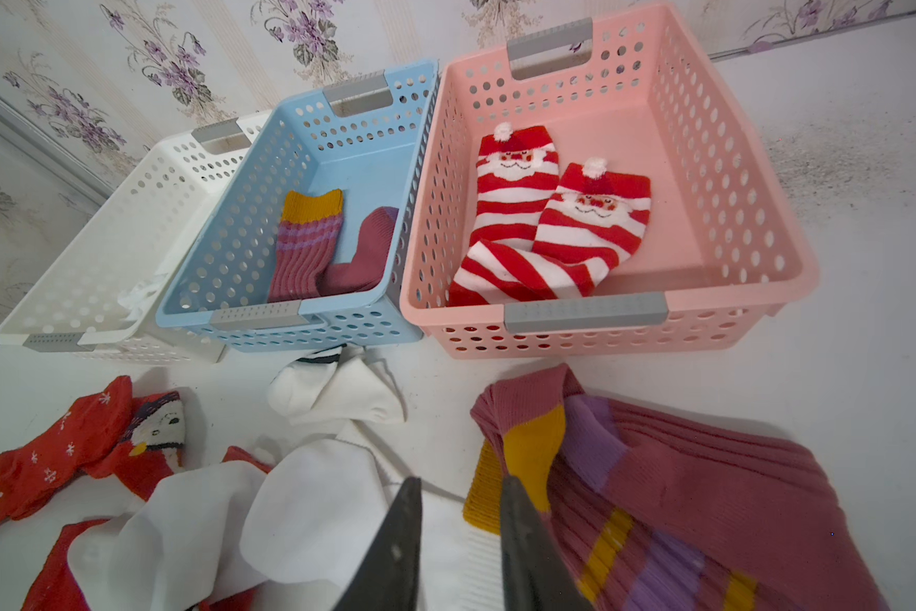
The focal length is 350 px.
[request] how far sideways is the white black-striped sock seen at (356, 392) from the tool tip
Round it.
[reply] Left 8cm
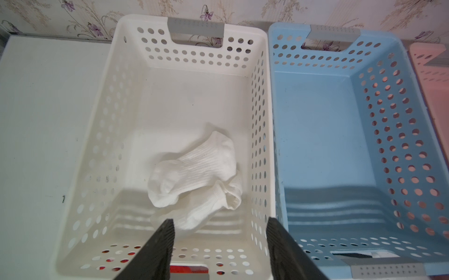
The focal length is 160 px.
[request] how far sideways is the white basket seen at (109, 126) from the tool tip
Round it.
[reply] Left 14cm
